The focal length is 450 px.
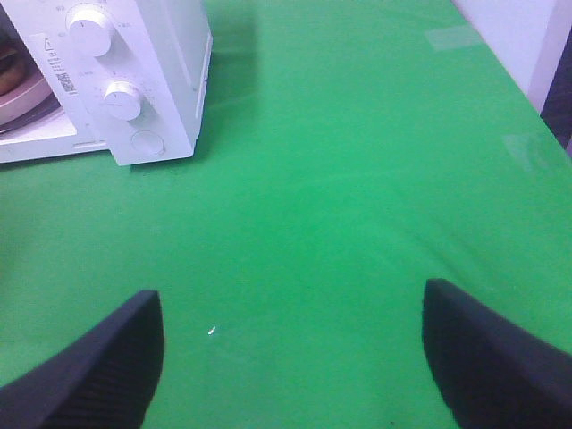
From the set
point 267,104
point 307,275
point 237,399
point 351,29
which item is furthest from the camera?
point 351,29

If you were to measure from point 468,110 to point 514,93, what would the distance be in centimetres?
6.8

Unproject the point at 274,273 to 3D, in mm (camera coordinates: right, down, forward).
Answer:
(-11, 71, 420)

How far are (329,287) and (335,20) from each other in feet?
1.69

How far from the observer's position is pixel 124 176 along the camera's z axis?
54.0 cm

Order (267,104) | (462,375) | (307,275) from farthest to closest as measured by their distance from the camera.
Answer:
(267,104)
(307,275)
(462,375)

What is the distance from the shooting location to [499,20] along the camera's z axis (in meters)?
0.64

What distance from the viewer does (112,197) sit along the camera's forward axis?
518 mm

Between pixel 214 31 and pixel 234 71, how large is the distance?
0.446 feet

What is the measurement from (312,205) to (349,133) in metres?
0.12

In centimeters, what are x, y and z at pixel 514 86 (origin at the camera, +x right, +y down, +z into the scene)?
(29.2, -14.3, 57.8)

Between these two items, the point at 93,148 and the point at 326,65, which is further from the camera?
the point at 326,65

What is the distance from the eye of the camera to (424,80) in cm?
60.7

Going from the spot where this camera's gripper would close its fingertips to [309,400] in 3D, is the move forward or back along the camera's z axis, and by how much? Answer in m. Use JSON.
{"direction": "forward", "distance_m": 0.218}

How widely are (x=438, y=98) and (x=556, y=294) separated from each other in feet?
0.95

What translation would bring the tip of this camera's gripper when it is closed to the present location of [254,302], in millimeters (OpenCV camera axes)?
(-29, 63, 281)

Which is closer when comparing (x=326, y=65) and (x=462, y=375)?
(x=462, y=375)

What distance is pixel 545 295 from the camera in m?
0.38

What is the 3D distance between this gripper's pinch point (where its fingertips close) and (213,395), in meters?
0.27

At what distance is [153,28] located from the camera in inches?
16.93

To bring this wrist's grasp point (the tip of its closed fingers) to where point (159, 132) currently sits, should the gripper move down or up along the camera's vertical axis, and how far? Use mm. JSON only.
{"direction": "up", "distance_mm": 103}

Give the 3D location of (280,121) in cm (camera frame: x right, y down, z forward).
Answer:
(-0.9, -9.8, 57.9)

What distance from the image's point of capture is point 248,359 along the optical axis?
36.6 centimetres

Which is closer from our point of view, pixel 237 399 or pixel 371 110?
pixel 237 399

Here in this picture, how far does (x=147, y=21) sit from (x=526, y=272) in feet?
1.34

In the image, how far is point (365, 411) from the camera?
1.078 ft

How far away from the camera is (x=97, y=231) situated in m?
0.48
